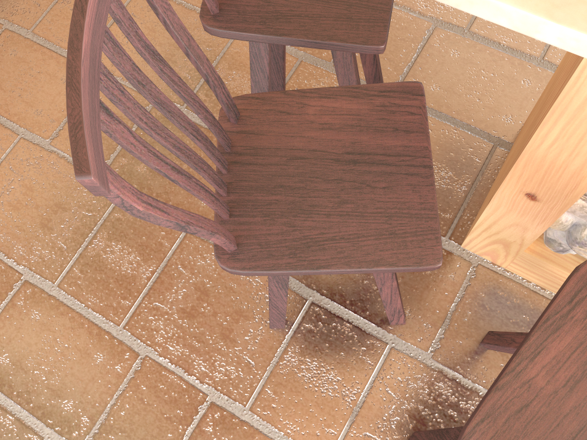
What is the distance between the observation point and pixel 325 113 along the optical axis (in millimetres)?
1105

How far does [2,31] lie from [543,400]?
250 centimetres

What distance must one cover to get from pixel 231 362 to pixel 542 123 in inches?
47.5

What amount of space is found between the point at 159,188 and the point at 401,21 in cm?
116

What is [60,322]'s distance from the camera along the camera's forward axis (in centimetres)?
191

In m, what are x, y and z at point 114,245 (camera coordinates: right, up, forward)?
(-0.65, -0.09, 1.98)

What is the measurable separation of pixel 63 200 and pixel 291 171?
1.32 metres

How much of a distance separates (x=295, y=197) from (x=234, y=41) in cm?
139

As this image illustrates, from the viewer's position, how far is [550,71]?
2043mm

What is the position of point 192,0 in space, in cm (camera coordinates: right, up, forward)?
(-43, 93, 232)

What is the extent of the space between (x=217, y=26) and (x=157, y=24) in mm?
1233

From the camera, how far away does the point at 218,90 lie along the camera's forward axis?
1.02 meters

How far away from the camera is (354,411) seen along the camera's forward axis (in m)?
1.71

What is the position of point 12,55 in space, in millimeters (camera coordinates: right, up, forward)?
(-1192, 697, 2321)

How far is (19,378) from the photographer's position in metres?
1.85

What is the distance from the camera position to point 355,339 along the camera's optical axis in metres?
1.79

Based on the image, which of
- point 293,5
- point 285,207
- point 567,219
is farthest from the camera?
point 567,219

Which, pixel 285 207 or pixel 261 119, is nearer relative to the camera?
pixel 285 207

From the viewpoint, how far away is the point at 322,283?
186cm

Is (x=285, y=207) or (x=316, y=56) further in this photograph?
(x=316, y=56)

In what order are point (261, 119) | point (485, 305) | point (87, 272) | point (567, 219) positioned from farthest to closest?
point (87, 272)
point (485, 305)
point (567, 219)
point (261, 119)

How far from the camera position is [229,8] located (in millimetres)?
1218
